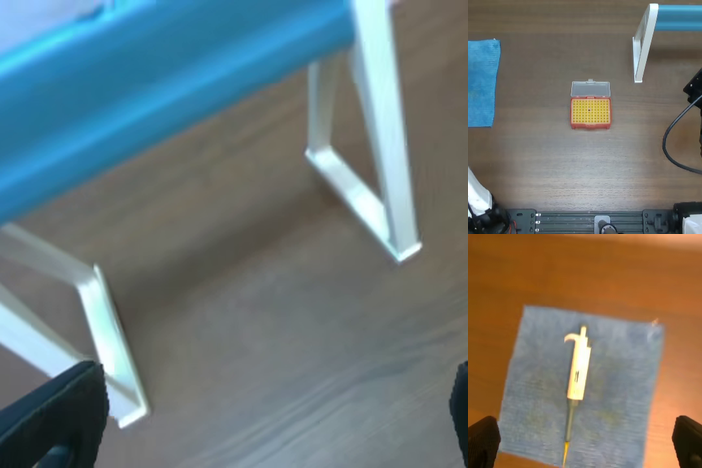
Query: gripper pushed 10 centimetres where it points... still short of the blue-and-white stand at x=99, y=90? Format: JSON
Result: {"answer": true}
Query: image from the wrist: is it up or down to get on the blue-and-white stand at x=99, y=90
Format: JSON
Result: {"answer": "up"}
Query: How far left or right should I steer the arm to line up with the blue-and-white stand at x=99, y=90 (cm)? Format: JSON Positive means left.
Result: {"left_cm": 8.9}
